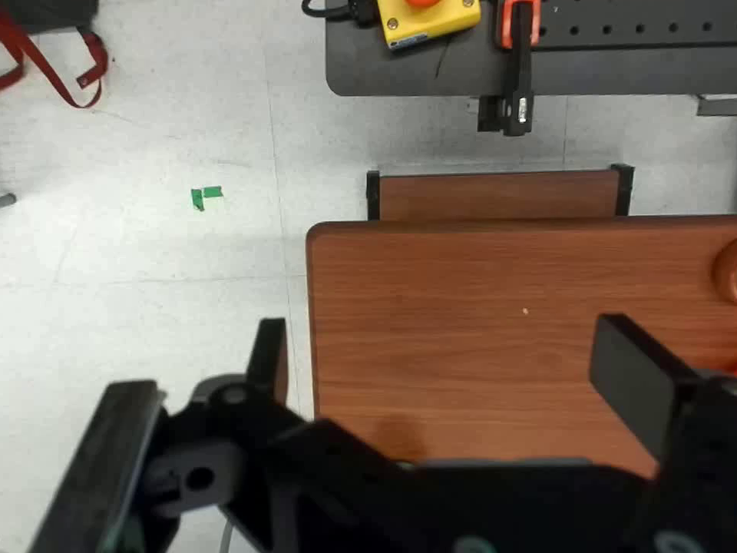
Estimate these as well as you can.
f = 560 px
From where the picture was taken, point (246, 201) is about 4.3 ft away.
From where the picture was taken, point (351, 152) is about 4.1 ft away.
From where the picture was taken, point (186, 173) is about 4.2 ft away.
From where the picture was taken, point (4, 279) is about 4.6 ft away.
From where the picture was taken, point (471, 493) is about 0.3 ft away.
